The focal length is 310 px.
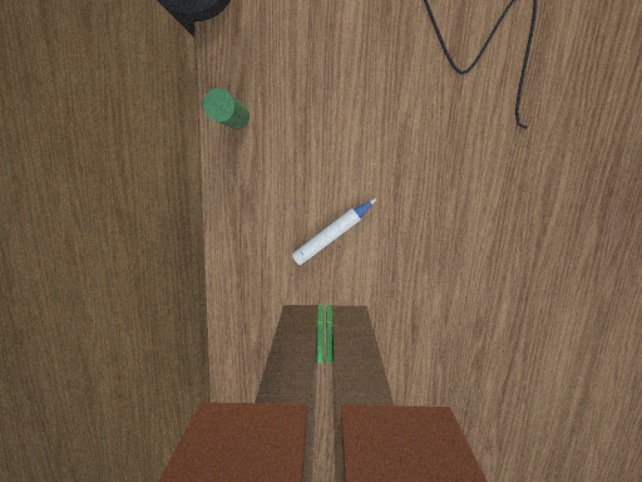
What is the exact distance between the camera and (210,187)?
1.128 feet

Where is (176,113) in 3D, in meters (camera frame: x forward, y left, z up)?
(1.033, 0.487, 0.428)

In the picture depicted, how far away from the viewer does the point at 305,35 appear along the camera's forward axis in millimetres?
308

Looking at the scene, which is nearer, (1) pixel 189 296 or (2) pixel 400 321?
(2) pixel 400 321

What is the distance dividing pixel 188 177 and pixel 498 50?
100.6 centimetres

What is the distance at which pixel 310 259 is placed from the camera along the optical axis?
0.36m

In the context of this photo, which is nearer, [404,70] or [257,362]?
[404,70]

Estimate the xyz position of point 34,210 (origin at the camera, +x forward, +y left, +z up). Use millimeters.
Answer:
(1113, 1039, 111)

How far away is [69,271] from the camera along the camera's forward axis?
116.6 cm

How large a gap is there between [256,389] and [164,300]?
943 mm

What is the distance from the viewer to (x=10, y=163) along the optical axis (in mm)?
1077

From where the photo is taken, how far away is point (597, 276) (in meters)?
0.36

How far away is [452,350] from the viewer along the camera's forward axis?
0.39 meters

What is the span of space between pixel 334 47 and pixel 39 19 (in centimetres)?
123.1

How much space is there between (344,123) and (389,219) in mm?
115

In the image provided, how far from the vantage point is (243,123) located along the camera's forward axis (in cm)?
31.7

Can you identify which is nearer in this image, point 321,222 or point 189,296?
point 321,222
